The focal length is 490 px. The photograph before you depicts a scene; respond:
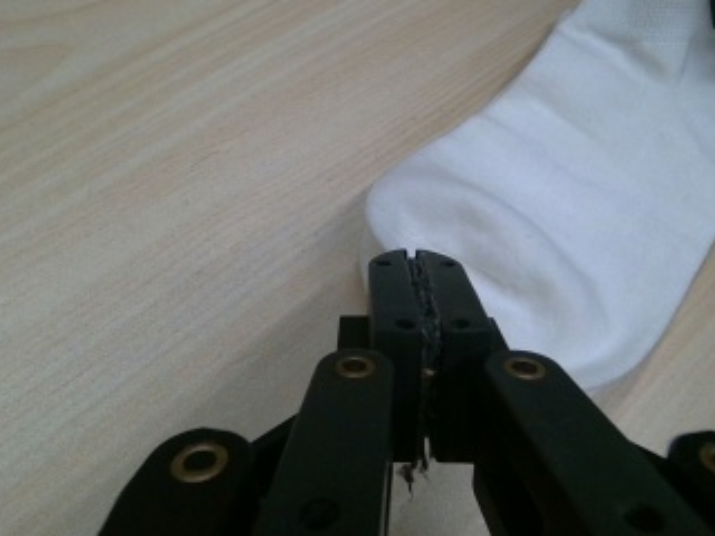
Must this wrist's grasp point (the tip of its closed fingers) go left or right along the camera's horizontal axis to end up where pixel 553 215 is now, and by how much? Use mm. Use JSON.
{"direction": "right", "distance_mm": 44}

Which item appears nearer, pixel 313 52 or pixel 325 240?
pixel 325 240

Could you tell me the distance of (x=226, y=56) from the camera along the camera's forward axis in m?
0.160

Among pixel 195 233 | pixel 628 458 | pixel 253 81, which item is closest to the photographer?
pixel 628 458

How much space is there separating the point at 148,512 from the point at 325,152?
0.380ft

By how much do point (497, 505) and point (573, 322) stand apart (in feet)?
0.198

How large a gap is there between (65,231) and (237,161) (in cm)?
4.9

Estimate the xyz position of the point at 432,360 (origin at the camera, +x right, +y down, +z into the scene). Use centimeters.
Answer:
(1.3, 1.6, 8.1)

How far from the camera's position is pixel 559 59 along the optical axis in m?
0.172

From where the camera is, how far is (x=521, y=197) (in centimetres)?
13.8

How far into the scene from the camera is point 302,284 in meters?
0.130

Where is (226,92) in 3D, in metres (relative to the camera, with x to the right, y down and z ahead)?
(-0.041, -0.055, 0.154)

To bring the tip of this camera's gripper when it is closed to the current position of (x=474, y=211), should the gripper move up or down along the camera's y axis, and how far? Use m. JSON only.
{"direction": "up", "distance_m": 0.022}

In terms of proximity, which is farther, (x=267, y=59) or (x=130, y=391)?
(x=267, y=59)

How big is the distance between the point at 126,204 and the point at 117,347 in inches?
1.57

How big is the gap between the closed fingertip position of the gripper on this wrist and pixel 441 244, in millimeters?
15

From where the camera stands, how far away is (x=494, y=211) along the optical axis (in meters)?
0.122

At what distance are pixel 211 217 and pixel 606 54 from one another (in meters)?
0.152

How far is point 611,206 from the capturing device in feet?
0.488

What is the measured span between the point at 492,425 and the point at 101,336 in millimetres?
94

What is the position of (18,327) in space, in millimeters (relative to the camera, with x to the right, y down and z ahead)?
(-79, 14, 115)

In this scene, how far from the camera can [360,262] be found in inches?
5.25

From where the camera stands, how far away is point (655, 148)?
0.537ft

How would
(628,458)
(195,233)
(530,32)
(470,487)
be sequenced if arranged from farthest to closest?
(530,32) > (195,233) > (470,487) > (628,458)

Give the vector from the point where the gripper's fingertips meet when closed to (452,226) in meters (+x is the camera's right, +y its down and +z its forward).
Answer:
(0.011, -0.018, 0.006)

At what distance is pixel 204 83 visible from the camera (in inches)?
6.06

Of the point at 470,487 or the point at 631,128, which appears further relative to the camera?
the point at 631,128
